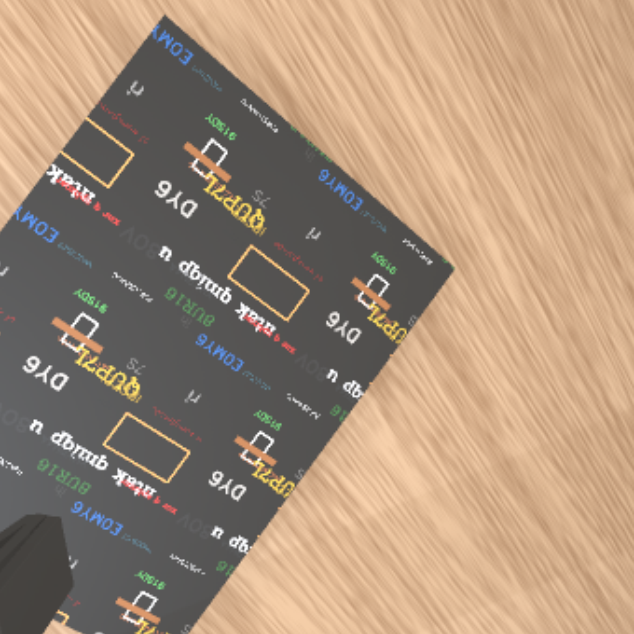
Operator: Estimate how far from the lens the book near [144, 351] is. (in cm) Leave out the unit.
Robot: 25.0
Operator: how far away is the book near [144, 351] from point [595, 599]
(in cm) Leave out the unit.
Robot: 29.2
Operator: What's the distance to point [595, 599] from the camera position, in cm? Leave out the unit.
Robot: 31.9
Operator: Judging from the image, how far is point [306, 222] from point [90, 32], in cm? Leave out the unit.
Robot: 11.5
Operator: depth from camera for point [414, 161]
(in cm) Leave out the unit.
Robot: 28.5
